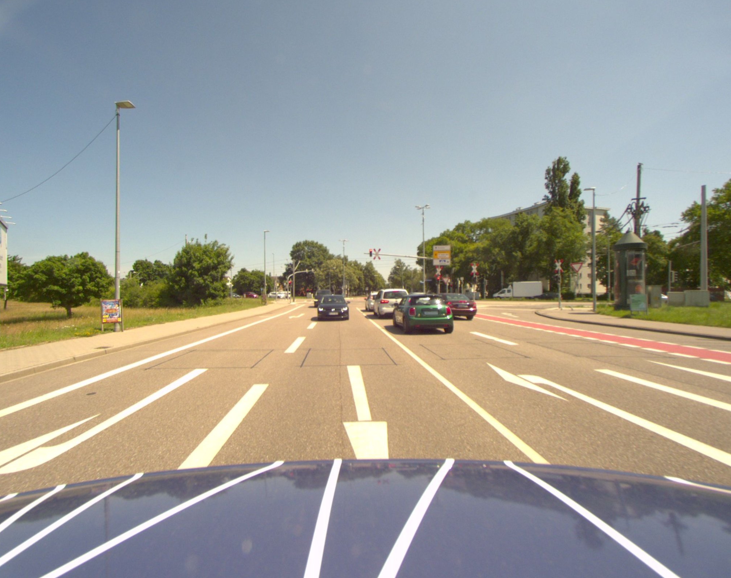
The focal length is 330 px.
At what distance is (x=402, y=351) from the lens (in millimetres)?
9209

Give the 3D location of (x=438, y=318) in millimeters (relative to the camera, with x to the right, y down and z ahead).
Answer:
(2443, 1046, 11721)

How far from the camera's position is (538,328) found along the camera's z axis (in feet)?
50.5

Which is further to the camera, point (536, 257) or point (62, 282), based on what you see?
point (536, 257)

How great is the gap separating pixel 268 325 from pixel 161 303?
137 ft

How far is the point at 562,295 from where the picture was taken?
5381 cm

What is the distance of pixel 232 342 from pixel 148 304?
167 feet

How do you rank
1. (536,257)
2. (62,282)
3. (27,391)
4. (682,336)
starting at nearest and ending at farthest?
(27,391) < (682,336) < (62,282) < (536,257)

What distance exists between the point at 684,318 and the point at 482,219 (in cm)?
6282

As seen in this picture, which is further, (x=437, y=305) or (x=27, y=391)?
(x=437, y=305)

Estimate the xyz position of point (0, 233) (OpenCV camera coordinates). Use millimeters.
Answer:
(-21997, -3349, 18169)

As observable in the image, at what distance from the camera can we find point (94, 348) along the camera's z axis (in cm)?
902

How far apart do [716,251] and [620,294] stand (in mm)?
51149

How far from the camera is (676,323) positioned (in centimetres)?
1633

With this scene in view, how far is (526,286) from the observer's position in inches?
2359

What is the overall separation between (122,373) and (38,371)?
1.66 meters

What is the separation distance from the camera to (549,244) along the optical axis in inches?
2428

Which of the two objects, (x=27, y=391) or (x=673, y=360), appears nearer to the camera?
(x=27, y=391)

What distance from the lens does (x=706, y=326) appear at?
49.6 ft

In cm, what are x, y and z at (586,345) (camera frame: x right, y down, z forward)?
(641, 168, 1031)

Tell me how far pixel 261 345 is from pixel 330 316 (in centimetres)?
757

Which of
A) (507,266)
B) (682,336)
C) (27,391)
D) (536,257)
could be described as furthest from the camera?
(507,266)

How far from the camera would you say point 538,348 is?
9581 millimetres
